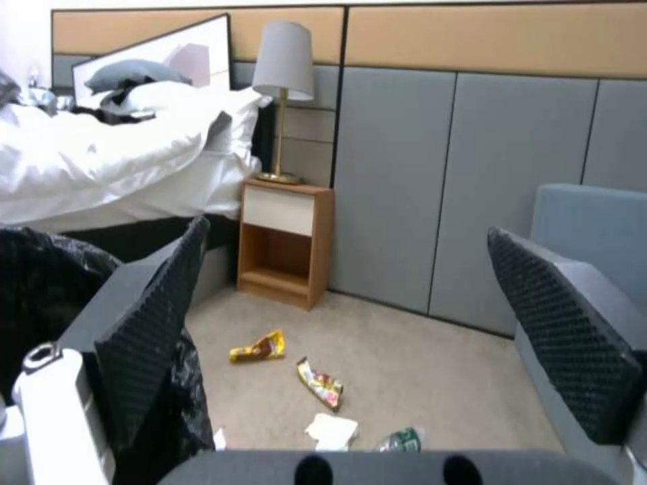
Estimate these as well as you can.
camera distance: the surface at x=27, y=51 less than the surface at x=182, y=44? No
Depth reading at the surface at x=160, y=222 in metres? 1.14 metres
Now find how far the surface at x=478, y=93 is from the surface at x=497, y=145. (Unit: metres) 0.19 metres
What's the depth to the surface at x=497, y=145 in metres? 1.43 metres
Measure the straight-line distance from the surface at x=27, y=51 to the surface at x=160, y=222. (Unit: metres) 2.17 metres
